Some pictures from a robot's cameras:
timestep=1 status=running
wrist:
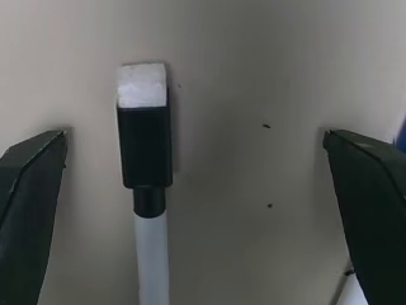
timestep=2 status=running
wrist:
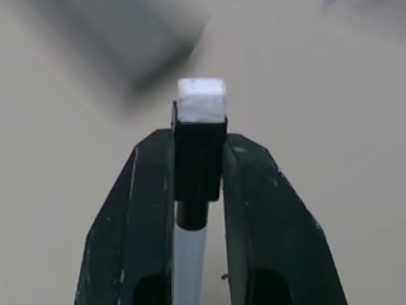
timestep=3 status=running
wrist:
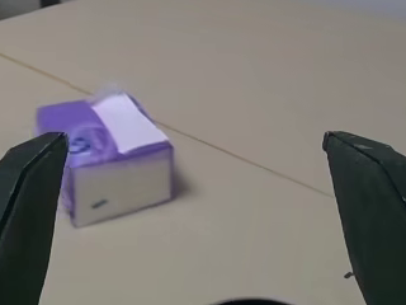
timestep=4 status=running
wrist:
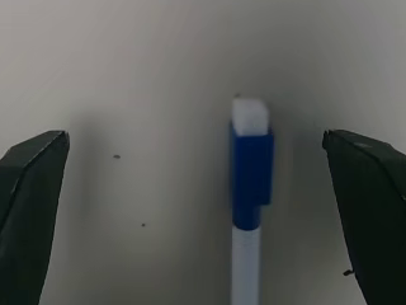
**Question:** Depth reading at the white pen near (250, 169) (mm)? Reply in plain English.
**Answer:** It's about 153 millimetres away.

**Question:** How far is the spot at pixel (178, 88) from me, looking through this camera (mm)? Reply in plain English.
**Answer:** I'd say 147 millimetres.

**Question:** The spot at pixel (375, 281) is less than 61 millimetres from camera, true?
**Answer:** No

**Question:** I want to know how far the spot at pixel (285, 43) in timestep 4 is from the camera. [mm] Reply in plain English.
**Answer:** 145 millimetres from the camera.

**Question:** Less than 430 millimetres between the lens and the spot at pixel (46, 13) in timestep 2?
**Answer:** Yes

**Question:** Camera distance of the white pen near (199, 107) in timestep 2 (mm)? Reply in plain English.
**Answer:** Maybe 123 millimetres.

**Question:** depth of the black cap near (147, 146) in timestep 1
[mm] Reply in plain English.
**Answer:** It's 120 millimetres away.

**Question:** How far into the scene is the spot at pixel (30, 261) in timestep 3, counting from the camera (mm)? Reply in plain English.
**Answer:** Looks like 97 millimetres.

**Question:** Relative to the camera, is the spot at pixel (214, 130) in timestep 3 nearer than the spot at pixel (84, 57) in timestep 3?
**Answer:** Yes

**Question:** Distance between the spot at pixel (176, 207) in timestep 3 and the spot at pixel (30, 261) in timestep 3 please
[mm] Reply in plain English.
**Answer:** Around 359 millimetres, point to point.

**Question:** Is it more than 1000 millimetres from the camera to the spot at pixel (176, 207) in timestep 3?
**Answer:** No

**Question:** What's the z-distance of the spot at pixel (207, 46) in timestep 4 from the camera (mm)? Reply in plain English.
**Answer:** It's 143 millimetres away.

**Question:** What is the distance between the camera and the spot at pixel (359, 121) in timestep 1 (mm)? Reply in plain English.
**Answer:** About 129 millimetres from the camera.

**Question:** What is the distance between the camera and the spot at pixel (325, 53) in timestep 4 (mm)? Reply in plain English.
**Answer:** Maybe 148 millimetres.

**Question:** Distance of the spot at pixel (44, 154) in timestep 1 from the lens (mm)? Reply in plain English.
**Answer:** Looks like 107 millimetres.

